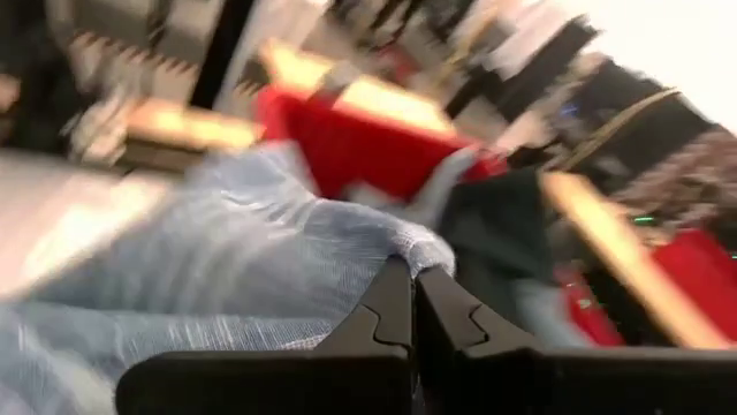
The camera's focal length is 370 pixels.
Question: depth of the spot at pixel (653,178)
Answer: 269.0 centimeters

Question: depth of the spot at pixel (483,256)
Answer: 51.3 centimeters

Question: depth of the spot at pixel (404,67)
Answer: 326.6 centimeters

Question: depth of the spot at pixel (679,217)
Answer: 267.7 centimeters

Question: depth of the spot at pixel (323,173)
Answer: 53.5 centimeters

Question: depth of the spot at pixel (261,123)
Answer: 38.7 centimeters

